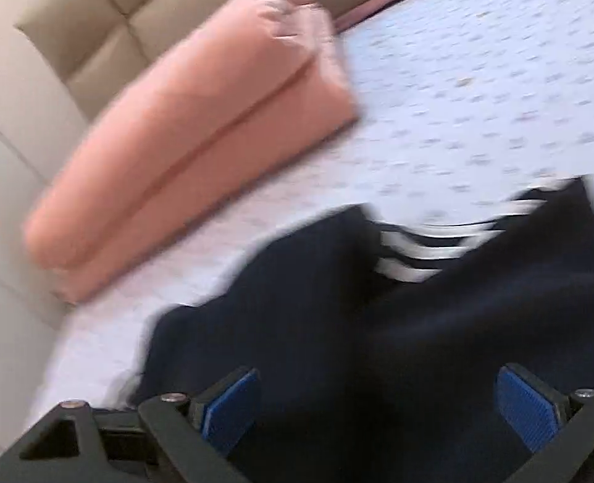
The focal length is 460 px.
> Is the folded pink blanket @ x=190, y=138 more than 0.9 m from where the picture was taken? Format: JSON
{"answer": false}
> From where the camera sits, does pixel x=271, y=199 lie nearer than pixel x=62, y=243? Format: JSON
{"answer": true}
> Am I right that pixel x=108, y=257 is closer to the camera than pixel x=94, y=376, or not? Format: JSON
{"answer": false}
